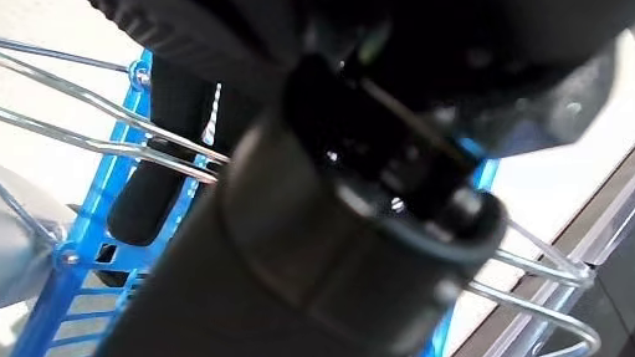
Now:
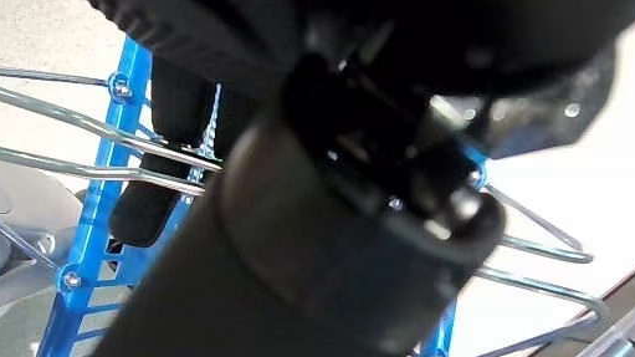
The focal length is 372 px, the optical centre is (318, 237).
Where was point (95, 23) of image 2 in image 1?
[49, 42]
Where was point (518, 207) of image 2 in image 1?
hidden
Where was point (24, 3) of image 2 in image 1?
out of view
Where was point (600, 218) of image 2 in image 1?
[544, 165]
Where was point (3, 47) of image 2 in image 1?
out of view
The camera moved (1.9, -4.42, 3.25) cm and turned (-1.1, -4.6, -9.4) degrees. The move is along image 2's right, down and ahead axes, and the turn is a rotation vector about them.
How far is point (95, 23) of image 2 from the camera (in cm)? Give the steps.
Same point in image 1: (49, 42)
Lens distortion: small
Without the rotation = (49, 42) rotated by (1.1, 4.6, 9.4) degrees = (123, 5)
Disparity in x = 123 - 95 = 28 px
Pixels from centre = 123 - 318 = -195 px
Depth = (focal length × move right - pixels from centre × move ahead) / disparity = (372 × 1.9 - (-195) × 3.25) / 28 = (706.8 - (-633.75)) / 28 = 1340.55 / 28 = 47.9 cm
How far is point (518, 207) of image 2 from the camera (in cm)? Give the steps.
Same point in image 1: hidden, so can't triangulate
Depth by eye ≈ 64.6 cm
